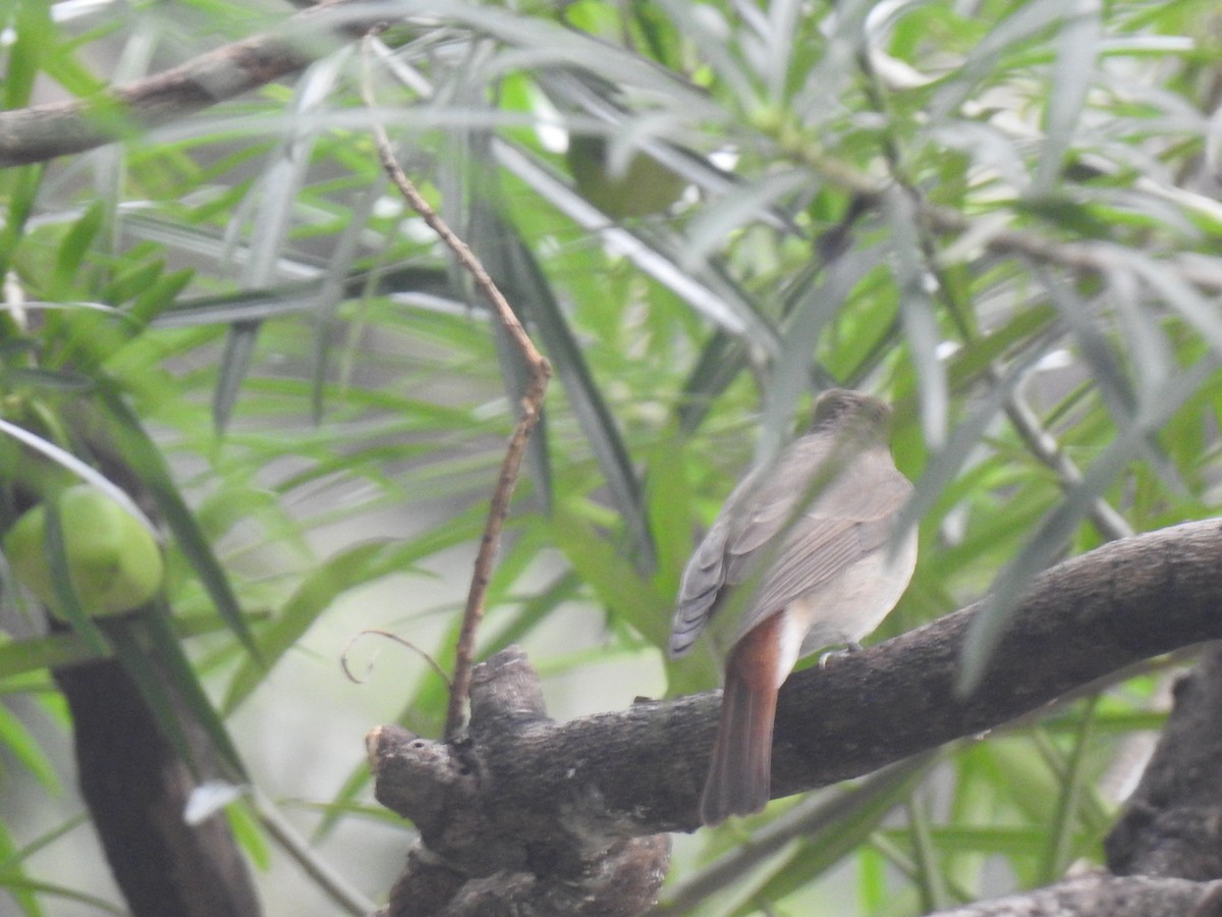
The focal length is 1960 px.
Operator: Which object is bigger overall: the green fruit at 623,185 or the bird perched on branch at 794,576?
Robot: The bird perched on branch.
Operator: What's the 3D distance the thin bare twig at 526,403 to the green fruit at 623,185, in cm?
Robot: Roughly 17.7 centimeters.
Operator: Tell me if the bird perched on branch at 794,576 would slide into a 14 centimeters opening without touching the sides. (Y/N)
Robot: Y.
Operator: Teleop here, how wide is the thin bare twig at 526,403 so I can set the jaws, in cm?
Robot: Roughly 0.7 centimeters.
